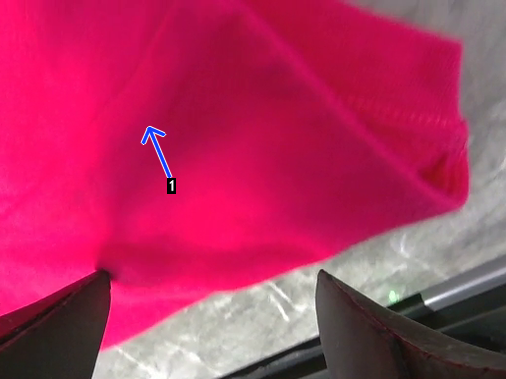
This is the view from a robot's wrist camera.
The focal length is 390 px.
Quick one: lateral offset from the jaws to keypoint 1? 1.5 centimetres left or so.
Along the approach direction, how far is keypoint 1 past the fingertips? 0.5 centimetres along the approach axis.
